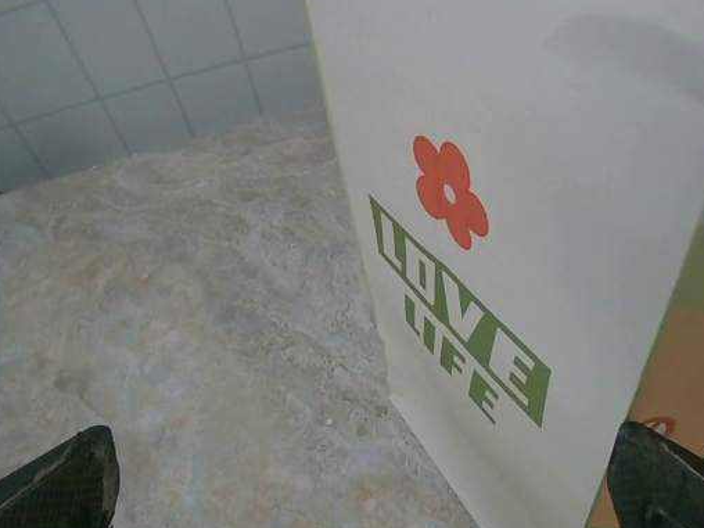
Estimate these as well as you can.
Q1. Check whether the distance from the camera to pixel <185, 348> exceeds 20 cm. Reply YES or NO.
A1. YES.

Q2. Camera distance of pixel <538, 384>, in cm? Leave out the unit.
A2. 11.8

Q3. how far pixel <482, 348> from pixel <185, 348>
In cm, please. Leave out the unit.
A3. 21.6

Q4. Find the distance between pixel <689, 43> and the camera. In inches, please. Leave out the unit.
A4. 2.2

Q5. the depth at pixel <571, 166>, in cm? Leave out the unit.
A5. 8.0

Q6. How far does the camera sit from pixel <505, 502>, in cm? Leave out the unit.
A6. 17.4

